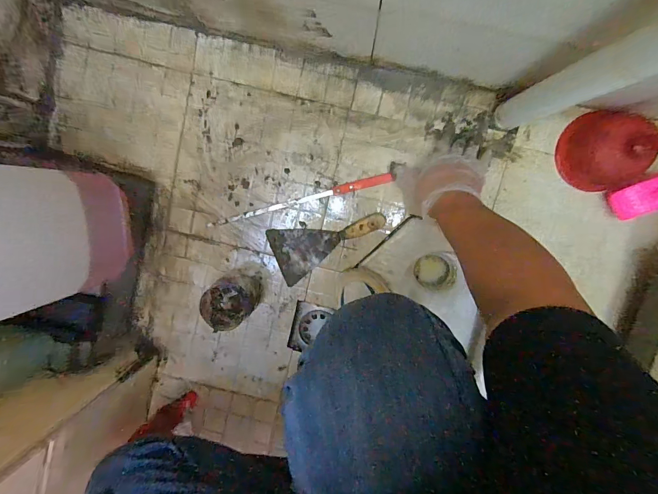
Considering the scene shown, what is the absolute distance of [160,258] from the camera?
685 millimetres

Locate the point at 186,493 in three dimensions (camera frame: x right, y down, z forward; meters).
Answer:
(-0.200, 0.346, 0.496)

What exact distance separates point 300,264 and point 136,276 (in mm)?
318

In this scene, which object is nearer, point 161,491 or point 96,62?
point 161,491

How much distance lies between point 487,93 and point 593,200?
0.838 ft

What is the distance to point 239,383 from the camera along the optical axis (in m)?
0.707

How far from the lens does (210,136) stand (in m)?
0.643

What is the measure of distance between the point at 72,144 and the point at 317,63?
482 millimetres

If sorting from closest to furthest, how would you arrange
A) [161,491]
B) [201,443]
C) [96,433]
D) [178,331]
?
[161,491] < [201,443] < [96,433] < [178,331]

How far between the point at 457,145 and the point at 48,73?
2.415 feet

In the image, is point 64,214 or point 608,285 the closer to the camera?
point 64,214

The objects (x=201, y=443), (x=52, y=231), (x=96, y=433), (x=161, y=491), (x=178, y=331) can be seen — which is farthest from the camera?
(x=178, y=331)

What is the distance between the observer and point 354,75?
0.614 metres

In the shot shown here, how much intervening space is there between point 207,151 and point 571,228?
674mm

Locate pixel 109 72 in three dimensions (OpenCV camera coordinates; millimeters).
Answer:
(-402, -321, 631)

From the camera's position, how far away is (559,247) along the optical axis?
64.1cm

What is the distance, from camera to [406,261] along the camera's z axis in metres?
0.674

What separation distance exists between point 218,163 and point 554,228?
625 mm

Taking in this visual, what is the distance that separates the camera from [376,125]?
24.71 inches

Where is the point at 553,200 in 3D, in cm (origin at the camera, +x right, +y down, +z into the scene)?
(39.6, -8.3, 62.3)

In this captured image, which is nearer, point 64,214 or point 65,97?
point 64,214

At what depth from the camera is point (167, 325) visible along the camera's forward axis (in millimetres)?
702

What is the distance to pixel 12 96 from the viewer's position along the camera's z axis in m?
0.579
